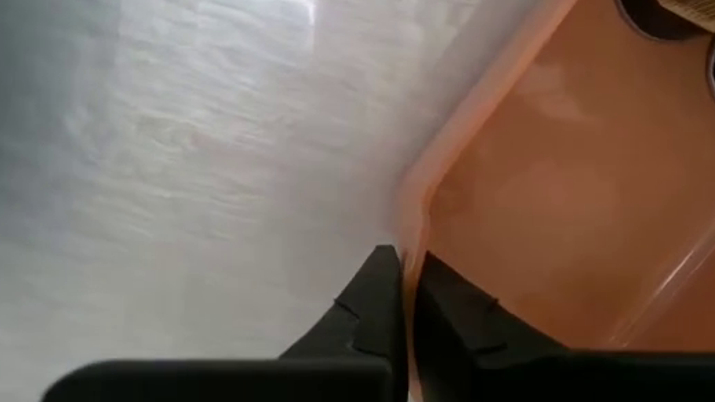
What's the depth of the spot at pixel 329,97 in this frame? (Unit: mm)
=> 155 millimetres
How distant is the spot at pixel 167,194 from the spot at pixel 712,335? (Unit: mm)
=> 208 millimetres
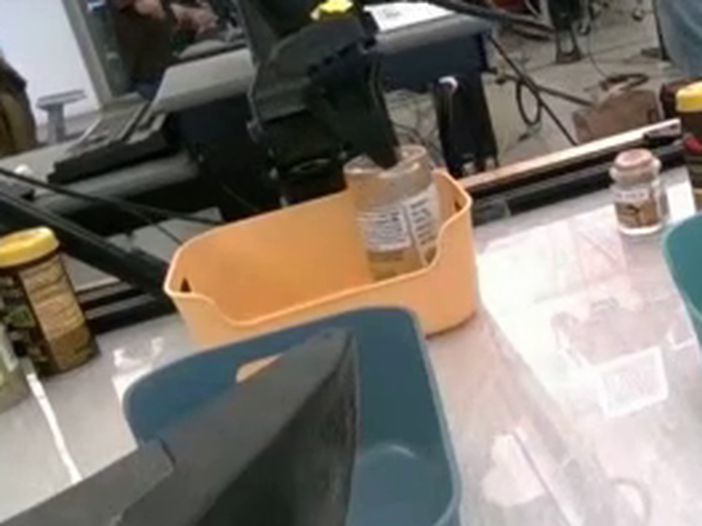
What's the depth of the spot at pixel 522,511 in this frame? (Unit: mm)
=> 364 millimetres
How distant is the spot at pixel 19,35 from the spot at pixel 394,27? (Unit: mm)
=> 3263 millimetres
